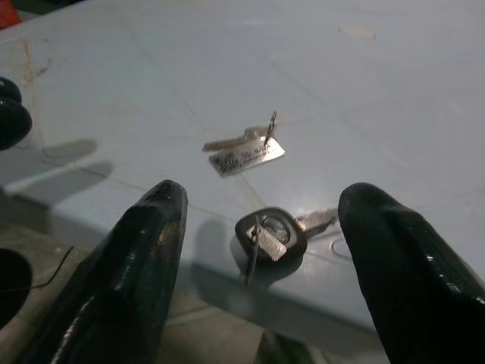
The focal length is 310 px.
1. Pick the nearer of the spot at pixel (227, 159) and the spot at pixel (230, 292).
the spot at pixel (230, 292)
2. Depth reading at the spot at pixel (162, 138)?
roughly 0.217 m
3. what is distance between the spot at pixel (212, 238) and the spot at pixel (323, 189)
roughly 0.076 m
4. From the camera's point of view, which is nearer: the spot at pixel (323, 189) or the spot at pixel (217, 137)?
the spot at pixel (323, 189)
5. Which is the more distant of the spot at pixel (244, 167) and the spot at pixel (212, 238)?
the spot at pixel (244, 167)
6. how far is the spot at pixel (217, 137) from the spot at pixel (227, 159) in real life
roughly 0.025 m
